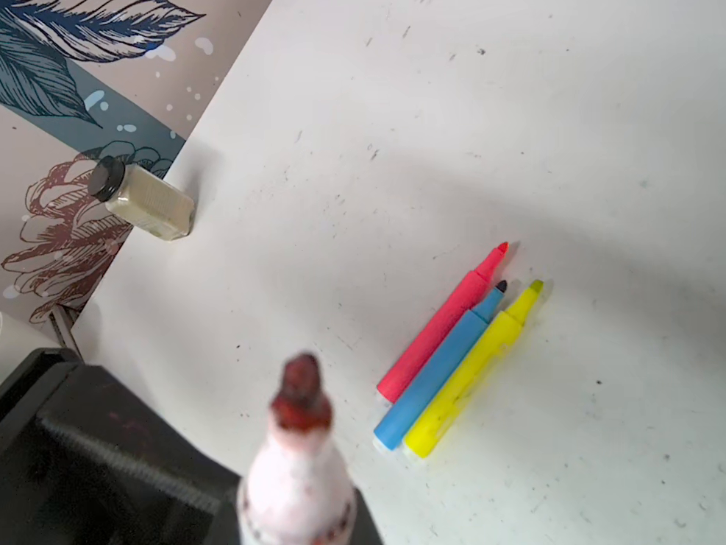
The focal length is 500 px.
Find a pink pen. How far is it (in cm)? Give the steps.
Location: (444, 323)
Edges: (384, 396), (507, 246)
Apparent size = √((507 − 384)² + (396 − 246)²) = 194 px
Real size ≈ 11.7 cm
Distance = focal length × real size ÷ apparent size = 500 × 11.7 ÷ 194 = 30.2 cm
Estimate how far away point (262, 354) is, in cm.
40.8
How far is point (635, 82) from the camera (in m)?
0.303
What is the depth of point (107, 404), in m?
0.136
